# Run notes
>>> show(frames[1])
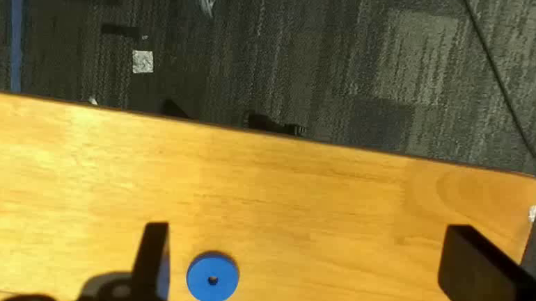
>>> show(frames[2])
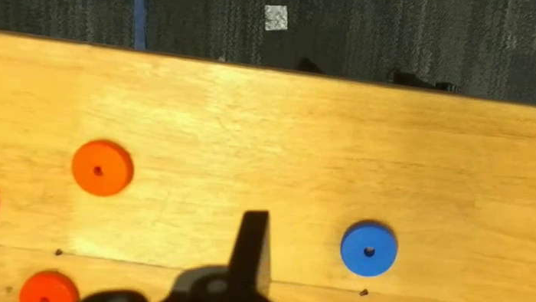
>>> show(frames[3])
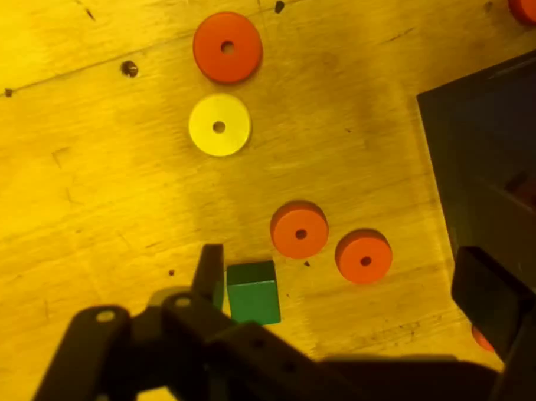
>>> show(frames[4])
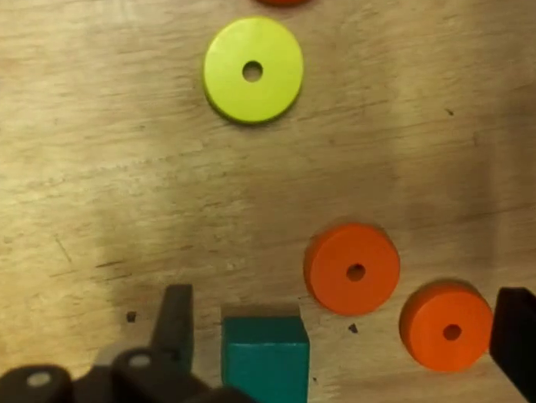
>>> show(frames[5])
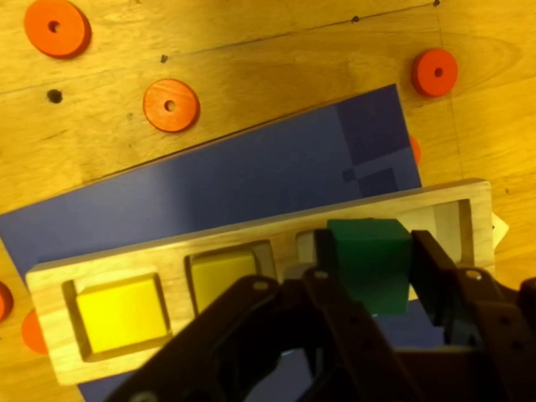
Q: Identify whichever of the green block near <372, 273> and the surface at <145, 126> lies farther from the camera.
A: the surface at <145, 126>
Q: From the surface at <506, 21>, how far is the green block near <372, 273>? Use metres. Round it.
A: 0.28 m
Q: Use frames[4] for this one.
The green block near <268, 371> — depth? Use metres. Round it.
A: 0.21 m
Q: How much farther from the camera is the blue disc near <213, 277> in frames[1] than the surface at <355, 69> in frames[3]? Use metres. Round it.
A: 0.11 m
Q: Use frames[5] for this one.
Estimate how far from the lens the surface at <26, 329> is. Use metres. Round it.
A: 0.31 m
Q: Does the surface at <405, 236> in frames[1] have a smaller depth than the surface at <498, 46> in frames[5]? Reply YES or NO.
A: NO
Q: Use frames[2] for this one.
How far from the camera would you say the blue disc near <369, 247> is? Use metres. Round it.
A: 0.37 m
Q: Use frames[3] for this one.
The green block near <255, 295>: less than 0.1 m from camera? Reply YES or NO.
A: NO
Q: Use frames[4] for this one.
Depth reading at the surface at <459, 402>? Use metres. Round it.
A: 0.25 m
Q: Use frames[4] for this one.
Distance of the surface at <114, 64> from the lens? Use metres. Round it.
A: 0.20 m
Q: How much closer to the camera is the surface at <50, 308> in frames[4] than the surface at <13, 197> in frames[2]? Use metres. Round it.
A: 0.17 m
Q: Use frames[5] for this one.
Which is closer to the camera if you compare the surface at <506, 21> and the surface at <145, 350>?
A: the surface at <145, 350>
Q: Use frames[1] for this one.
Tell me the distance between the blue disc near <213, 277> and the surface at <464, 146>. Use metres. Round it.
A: 1.13 m
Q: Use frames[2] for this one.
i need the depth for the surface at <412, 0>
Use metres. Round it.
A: 1.17 m
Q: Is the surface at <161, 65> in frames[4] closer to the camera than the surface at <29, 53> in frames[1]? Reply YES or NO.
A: YES
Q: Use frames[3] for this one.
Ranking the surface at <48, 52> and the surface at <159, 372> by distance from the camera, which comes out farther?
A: the surface at <48, 52>
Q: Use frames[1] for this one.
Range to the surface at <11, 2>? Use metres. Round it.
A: 1.11 m
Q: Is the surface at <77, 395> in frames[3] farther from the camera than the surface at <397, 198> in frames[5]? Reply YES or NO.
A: NO
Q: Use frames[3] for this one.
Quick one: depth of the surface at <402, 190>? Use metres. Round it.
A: 0.28 m
